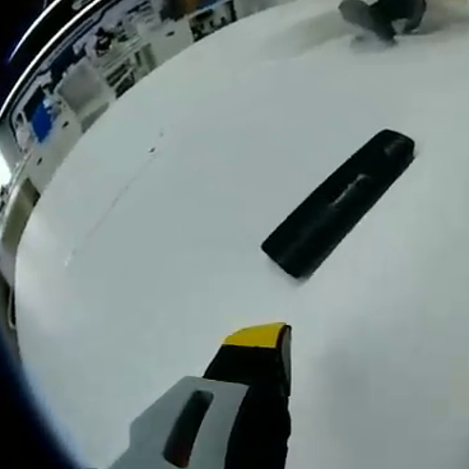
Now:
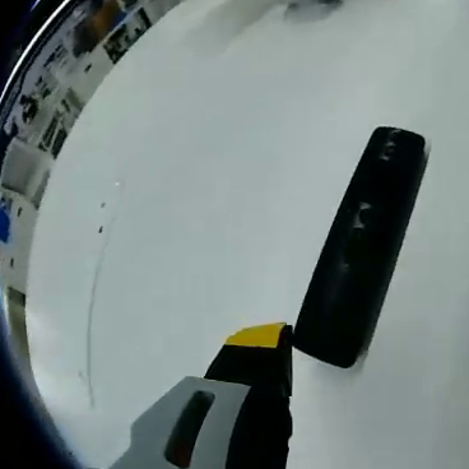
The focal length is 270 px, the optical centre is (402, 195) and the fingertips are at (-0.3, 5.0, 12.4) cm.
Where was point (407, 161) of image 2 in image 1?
[398, 155]
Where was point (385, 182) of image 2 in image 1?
[378, 164]
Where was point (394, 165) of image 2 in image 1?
[388, 155]
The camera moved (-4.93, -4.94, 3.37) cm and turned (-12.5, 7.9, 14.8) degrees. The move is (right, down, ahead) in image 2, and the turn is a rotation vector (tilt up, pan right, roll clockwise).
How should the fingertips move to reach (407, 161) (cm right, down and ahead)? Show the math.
In image 1: (398, 155)
Lens distortion: small
Without the rotation = (398, 155) rotated by (12.5, -7.9, -14.8) degrees = (341, 99)
Shift in x = 341 − 407 = -66 px
Pixels from centre = 341 − 402 = -61 px
Depth = (focal length × move right − pixels from centre × move ahead) / shift = (270 × (-4.93) − (-61) × 3.37) / (-66) = (-1331.1 − (-205.57)) / (-66) = -1125.53 / (-66) = 17.1 cm
Right of the camera = (x − centre x) × depth / focal length = (407 − 402) × 17.1 / 270 = 0.3 cm
Down from the camera = (y − centre y) × depth / focal length = (161 − 195) × 17.1 / 270 = -2.2 cm
Offset = (right, down, depth) − fingertips = (0.3, -2.2, 17.1) − (-0.3, 5.0, 12.4) = (0.6, -7.2, 4.7) cm
Is that point where the fingertips would close? no
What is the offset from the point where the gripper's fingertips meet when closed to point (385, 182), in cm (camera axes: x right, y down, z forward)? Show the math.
In image 1: (378, 164)
Lens distortion: small
Without the rotation = (378, 164) rotated by (12.5, -7.9, -14.8) degrees = (322, 114)
Shift in y = 114 − 182 = -68 px
Pixels from centre = 114 − 195 = -81 px
Depth = (focal length × move down − pixels from centre × move ahead) / shift = (270 × (-4.94) − (-81) × 3.37) / (-68) = (-1333.8 − (-272.97)) / (-68) = -1060.83 / (-68) = 15.6 cm
Right of the camera = (x − centre x) × depth / focal length = (385 − 402) × 15.6 / 270 = -1.0 cm
Down from the camera = (y − centre y) × depth / focal length = (182 − 195) × 15.6 / 270 = -0.8 cm
Offset = (right, down, depth) − fingertips = (-1.0, -0.8, 15.6) − (-0.3, 5.0, 12.4) = (-0.7, -5.8, 3.2) cm
Is that point where the fingertips would close? no
